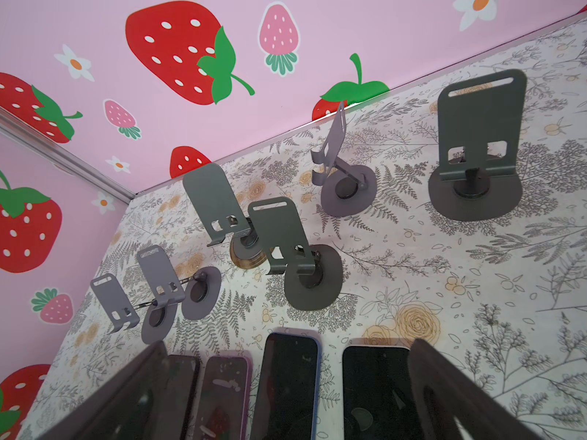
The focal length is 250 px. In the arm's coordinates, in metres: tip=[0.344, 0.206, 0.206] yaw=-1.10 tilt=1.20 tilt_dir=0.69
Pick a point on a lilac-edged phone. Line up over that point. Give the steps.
Lilac-edged phone: at (223, 407)
Where the gripper would land: (388, 393)
Offset right in the image ~ -0.188 m
Offset up in the image ~ -0.004 m
Image right, in the arm's axes = (cos(yaw), sin(yaw)) = (cos(-1.10), sin(-1.10)) = (0.454, -0.891)
Image up, in the arm's axes = (-sin(yaw), cos(yaw)) = (0.891, 0.454)
Move = offset right * image right + offset up * image up = -0.188 * (0.454, -0.891) + (-0.004) * (0.891, 0.454) = (-0.089, 0.166) m
Target = tip + move = (0.344, 0.206) + (-0.089, 0.166) = (0.255, 0.372) m
Distance to move = sqrt((-0.089)**2 + 0.166**2) = 0.188 m
Lined up before moving (within 0.02 m)? 0.188 >= 0.02, so no
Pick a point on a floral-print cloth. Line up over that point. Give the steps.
Floral-print cloth: at (521, 290)
Where the gripper would land: (388, 393)
Offset right in the image ~ 0.129 m
Offset up in the image ~ 0.063 m
Image right, in the arm's axes = (cos(yaw), sin(yaw)) = (cos(-1.10), sin(-1.10)) = (0.454, -0.891)
Image up, in the arm's axes = (-sin(yaw), cos(yaw)) = (0.891, 0.454)
Move = offset right * image right + offset up * image up = 0.129 * (0.454, -0.891) + 0.063 * (0.891, 0.454) = (0.115, -0.086) m
Target = tip + move = (0.344, 0.206) + (0.115, -0.086) = (0.459, 0.120) m
Distance to move = sqrt(0.115**2 + (-0.086)**2) = 0.144 m
Lined up before moving (within 0.02 m)? 0.144 >= 0.02, so no
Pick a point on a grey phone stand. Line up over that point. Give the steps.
Grey phone stand: at (310, 264)
Where the gripper would land: (388, 393)
Offset right in the image ~ -0.044 m
Offset up in the image ~ 0.106 m
Image right, in the arm's axes = (cos(yaw), sin(yaw)) = (cos(-1.10), sin(-1.10)) = (0.454, -0.891)
Image up, in the arm's axes = (-sin(yaw), cos(yaw)) = (0.891, 0.454)
Move = offset right * image right + offset up * image up = -0.044 * (0.454, -0.891) + 0.106 * (0.891, 0.454) = (0.074, 0.087) m
Target = tip + move = (0.344, 0.206) + (0.074, 0.087) = (0.418, 0.293) m
Distance to move = sqrt(0.074**2 + 0.087**2) = 0.114 m
Lined up before moving (within 0.02 m)? 0.114 >= 0.02, so no
